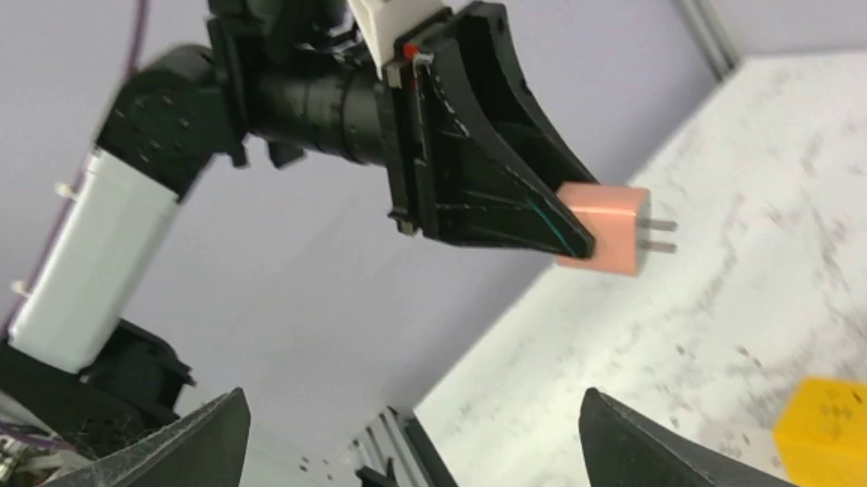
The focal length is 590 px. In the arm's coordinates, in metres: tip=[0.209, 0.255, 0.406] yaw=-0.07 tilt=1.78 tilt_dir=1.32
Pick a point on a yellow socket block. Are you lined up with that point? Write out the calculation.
Yellow socket block: at (837, 435)
Where the gripper would land if it went straight down: below the image
Offset right in the image ≈ 0.100 m
Offset up in the image ≈ 0.143 m
Image right, in the arm's axes = (cos(yaw), sin(yaw)) = (cos(-0.07), sin(-0.07)) = (0.998, -0.070)
Image up, in the arm's axes = (-sin(yaw), cos(yaw)) = (0.070, 0.998)
Move = offset right * image right + offset up * image up = 0.100 * (0.998, -0.070) + 0.143 * (0.070, 0.998) = (0.110, 0.136) m
Target = tip + move = (0.209, 0.255) + (0.110, 0.136) = (0.319, 0.391) m
Distance to move = sqrt(0.110^2 + 0.136^2) = 0.175 m
Lined up (within 0.02 m)? 0.175 >= 0.02, so no
